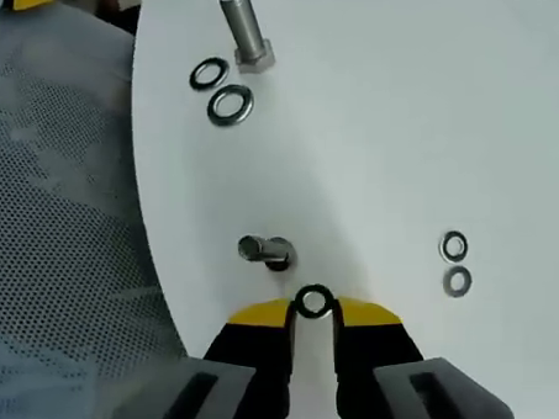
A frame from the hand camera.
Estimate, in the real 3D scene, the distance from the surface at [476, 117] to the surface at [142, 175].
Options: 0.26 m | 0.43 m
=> 0.26 m
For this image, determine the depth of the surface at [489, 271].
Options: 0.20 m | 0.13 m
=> 0.13 m
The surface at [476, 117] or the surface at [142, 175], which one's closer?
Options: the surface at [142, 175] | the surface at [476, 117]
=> the surface at [476, 117]
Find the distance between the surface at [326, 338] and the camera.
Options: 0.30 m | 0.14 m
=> 0.14 m
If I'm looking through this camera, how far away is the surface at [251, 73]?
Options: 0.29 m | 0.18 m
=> 0.18 m
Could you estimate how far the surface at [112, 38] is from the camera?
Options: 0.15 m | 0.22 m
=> 0.22 m
